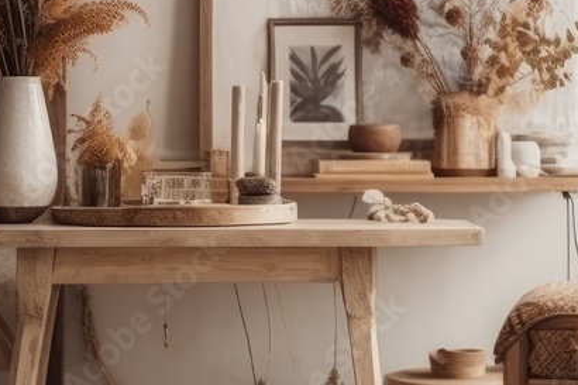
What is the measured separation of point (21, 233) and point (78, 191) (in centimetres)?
91

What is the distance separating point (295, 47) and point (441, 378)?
1196mm

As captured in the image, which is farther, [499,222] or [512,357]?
[499,222]

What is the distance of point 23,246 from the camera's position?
3635 millimetres

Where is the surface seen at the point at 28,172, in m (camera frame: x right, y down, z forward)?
(-0.75, -0.06, 3.89)

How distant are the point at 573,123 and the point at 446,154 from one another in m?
0.48

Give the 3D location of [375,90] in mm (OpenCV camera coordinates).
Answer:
(290, -341, 4564)

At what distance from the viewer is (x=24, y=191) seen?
3.89m

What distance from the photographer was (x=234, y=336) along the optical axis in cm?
459

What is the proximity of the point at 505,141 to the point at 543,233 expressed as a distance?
1.40 ft

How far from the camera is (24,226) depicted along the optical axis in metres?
3.78

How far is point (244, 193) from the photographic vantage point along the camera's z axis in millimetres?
3919

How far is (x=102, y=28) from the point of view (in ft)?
13.0

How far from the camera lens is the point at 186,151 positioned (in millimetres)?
4549

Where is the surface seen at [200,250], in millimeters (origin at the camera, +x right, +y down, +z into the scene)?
(-243, 159, 3731)

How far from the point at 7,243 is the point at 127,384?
1.07 metres

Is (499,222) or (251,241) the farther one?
(499,222)

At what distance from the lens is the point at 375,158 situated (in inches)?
172

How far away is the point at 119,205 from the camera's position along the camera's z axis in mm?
3987

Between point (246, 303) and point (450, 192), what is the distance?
779mm
